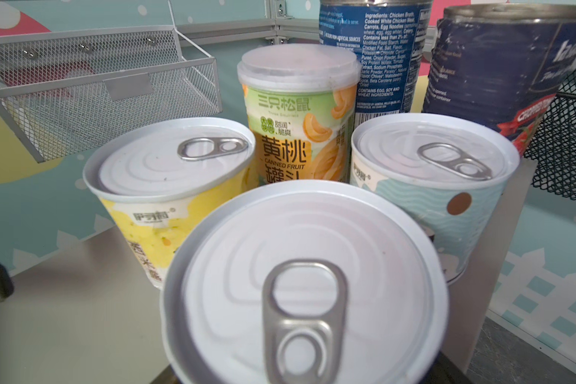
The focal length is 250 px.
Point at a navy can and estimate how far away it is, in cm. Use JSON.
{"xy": [507, 51], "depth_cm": 12.7}
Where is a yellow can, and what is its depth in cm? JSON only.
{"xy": [168, 171], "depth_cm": 11.1}
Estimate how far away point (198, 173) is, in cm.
10.9
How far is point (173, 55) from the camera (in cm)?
45.3
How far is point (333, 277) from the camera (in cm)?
6.7
